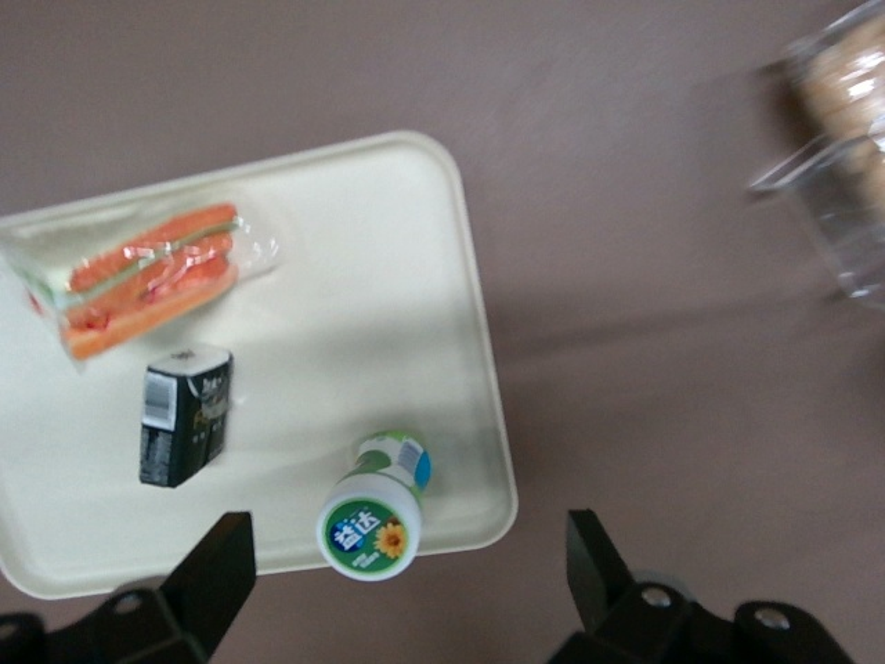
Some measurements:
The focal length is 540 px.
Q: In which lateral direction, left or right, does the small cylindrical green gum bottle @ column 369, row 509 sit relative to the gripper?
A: left
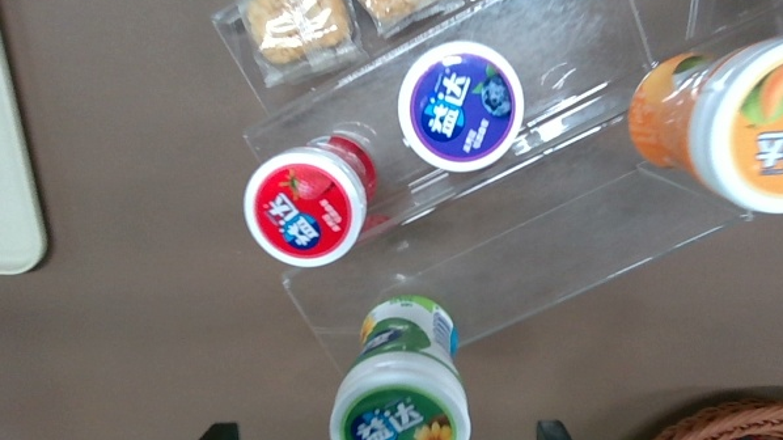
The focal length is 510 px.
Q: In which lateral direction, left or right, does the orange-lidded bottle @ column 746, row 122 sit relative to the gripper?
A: right
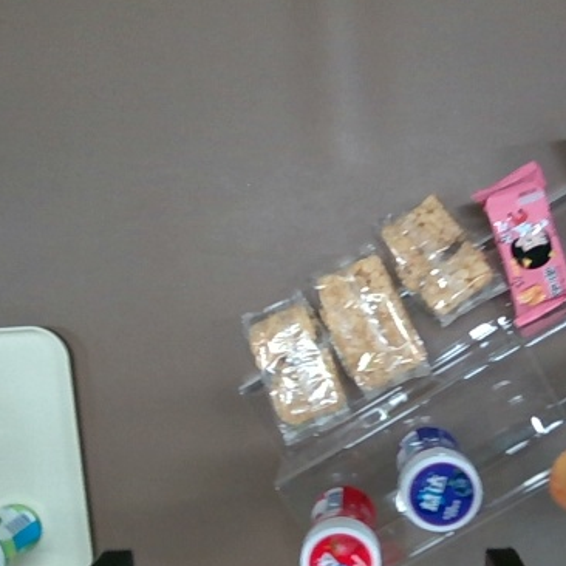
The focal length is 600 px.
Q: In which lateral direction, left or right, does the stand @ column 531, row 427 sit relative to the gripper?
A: right
